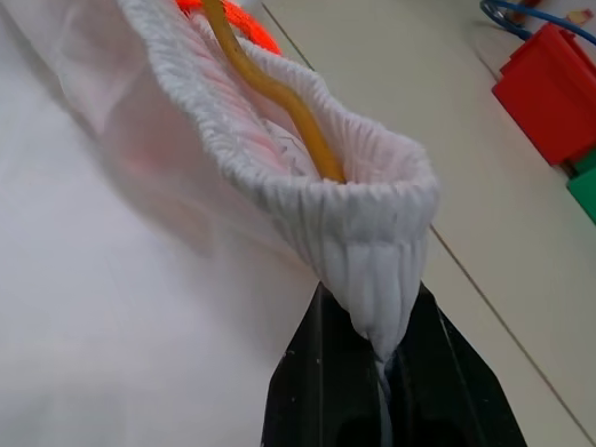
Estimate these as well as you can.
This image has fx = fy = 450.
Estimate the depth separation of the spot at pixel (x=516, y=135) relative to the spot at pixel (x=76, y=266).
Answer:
10.1 in
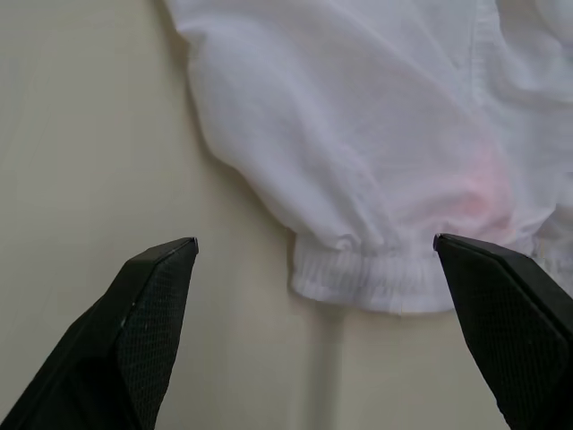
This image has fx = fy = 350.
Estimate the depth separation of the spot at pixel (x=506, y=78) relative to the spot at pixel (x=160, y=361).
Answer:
4.6 in
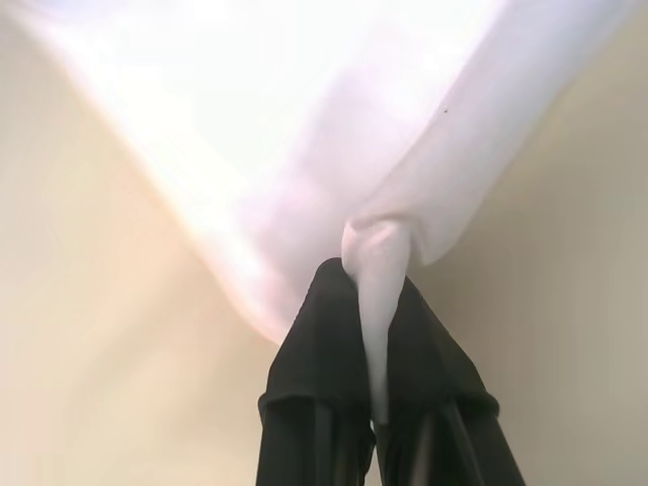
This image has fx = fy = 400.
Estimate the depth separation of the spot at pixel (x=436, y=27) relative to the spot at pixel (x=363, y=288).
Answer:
1.5 in
